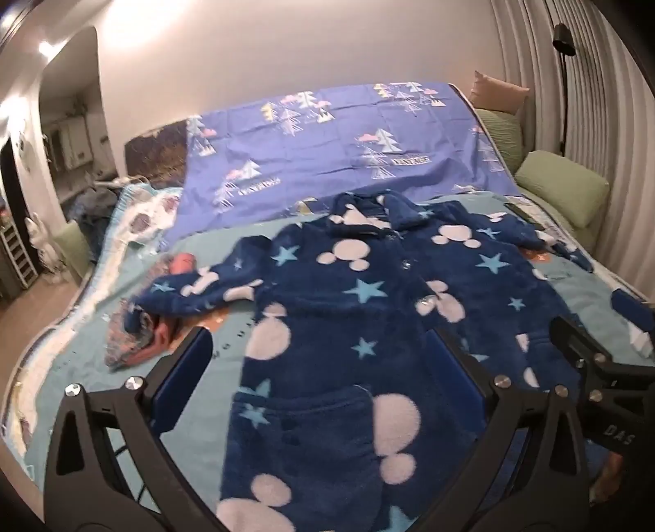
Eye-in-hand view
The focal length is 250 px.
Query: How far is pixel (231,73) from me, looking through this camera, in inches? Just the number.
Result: 41.0
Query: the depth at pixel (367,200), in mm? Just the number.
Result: 563
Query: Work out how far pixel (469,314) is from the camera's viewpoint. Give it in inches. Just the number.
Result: 9.6
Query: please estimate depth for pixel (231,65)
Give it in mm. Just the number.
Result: 1016
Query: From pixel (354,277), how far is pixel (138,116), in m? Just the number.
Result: 1.684
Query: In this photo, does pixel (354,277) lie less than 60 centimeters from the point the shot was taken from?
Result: yep
